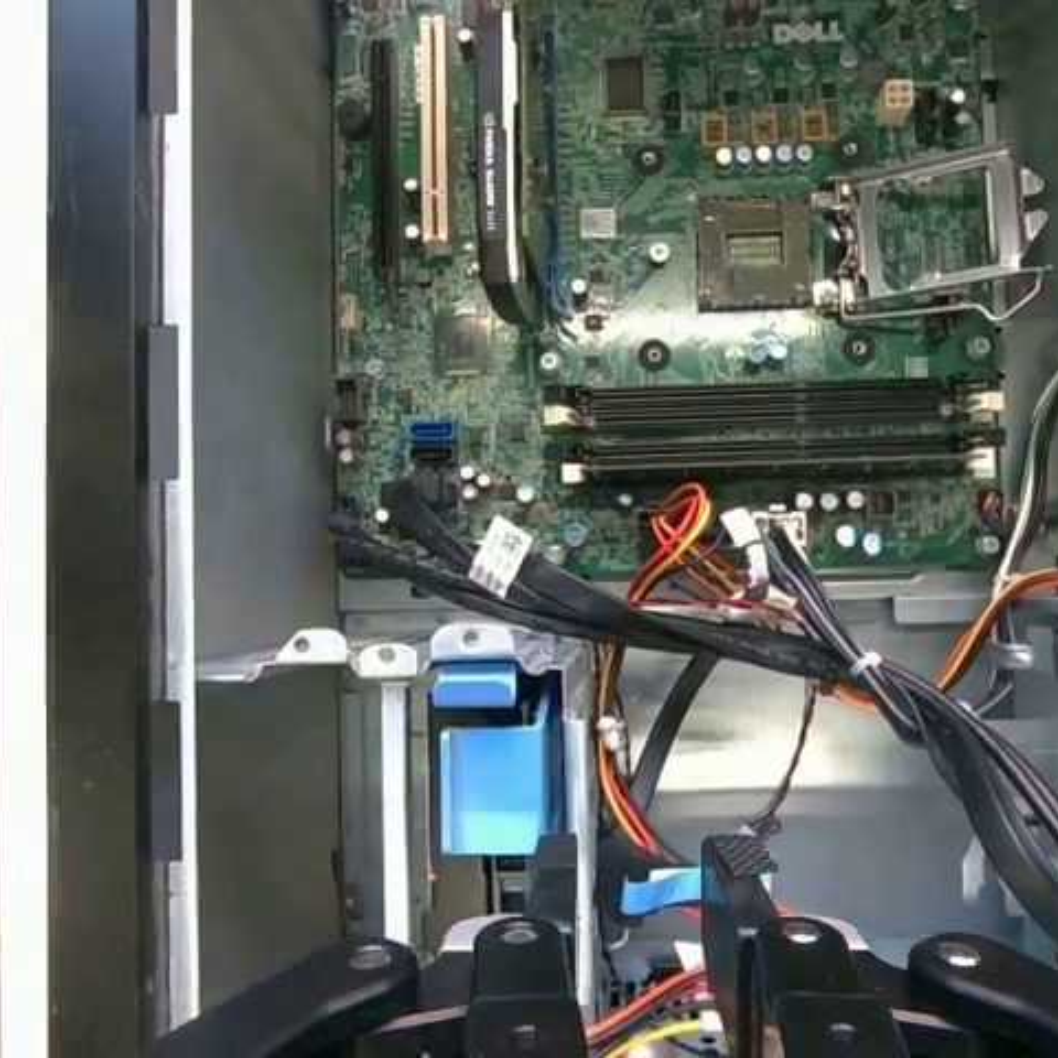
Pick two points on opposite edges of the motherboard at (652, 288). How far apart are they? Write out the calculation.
Actual size ≈ 21.8 cm
Edges: (338, 288), (935, 288)
Apparent size = 935 − 338 = 597 px
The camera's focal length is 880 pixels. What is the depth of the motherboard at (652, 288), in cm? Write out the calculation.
Distance = focal length × actual size ÷ apparent size = 880 × 21.8 ÷ 597 = 32.1 cm
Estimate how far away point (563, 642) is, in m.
0.239
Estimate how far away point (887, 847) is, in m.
0.329
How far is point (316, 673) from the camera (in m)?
0.314
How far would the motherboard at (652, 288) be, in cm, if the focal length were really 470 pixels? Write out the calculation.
Distance = focal length × actual size ÷ apparent size = 470 × 21.8 ÷ 597 = 17.2 cm
